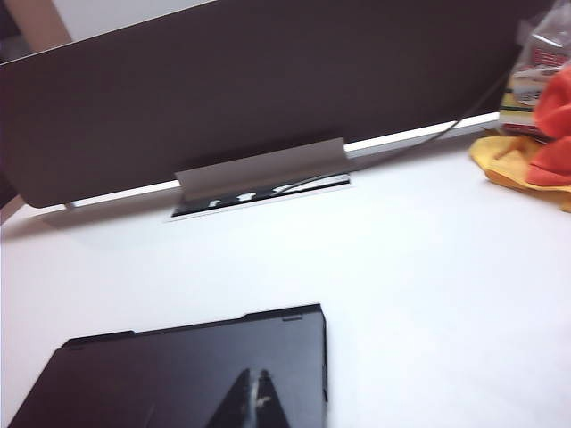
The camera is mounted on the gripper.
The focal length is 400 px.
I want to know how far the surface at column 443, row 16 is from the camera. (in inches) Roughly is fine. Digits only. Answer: 27
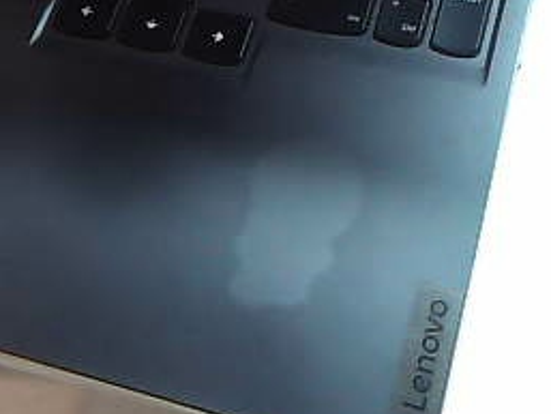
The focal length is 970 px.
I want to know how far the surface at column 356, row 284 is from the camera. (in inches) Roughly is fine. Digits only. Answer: 10
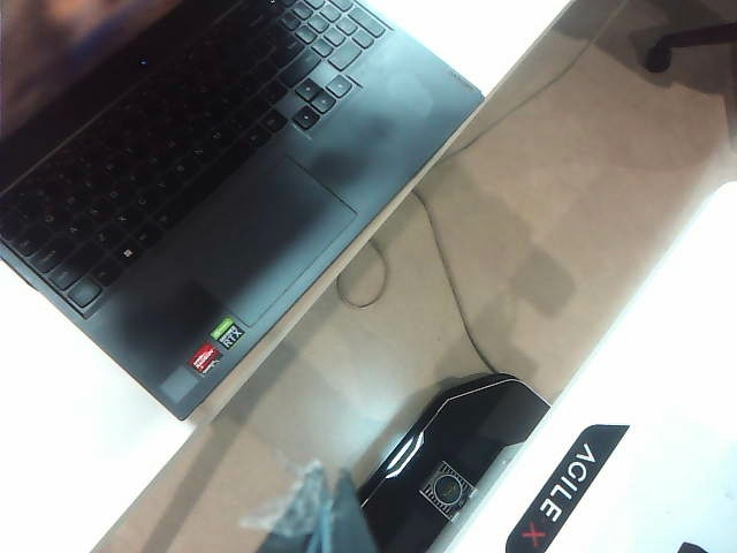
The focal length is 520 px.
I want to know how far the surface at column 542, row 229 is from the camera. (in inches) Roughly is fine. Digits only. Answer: 51
